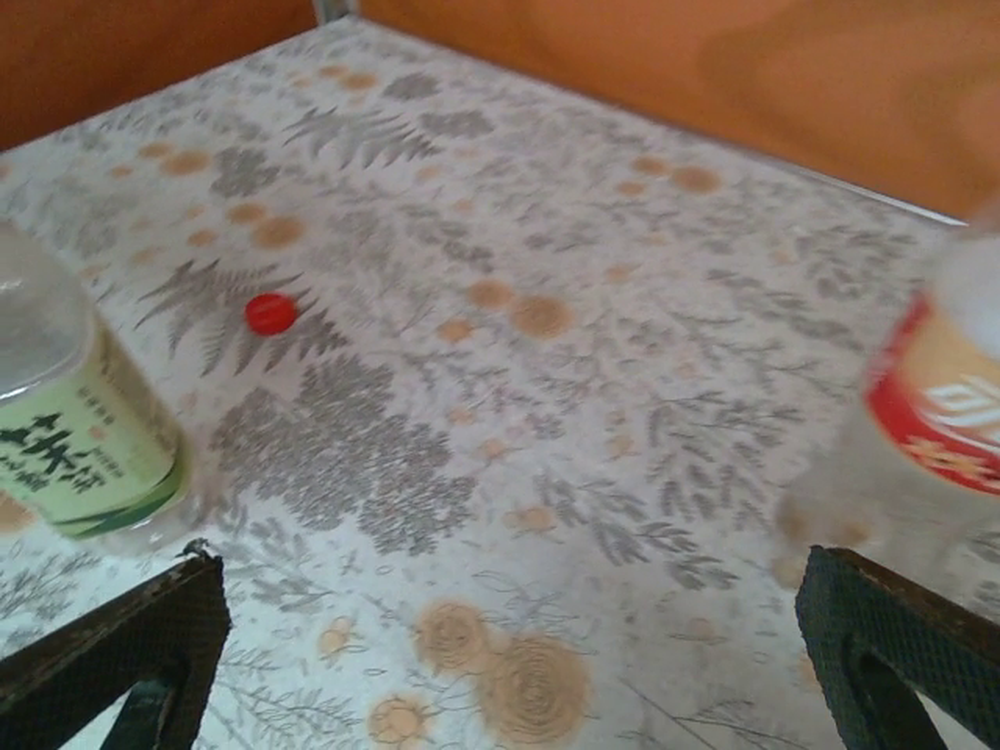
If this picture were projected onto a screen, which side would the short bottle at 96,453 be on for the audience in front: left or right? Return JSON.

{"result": "left"}

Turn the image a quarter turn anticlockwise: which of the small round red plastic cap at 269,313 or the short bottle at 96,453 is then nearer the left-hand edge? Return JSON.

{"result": "the small round red plastic cap"}

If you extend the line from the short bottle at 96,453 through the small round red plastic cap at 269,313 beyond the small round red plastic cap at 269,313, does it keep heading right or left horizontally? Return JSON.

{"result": "right"}

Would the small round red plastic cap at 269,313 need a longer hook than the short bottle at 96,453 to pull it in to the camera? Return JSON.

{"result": "yes"}

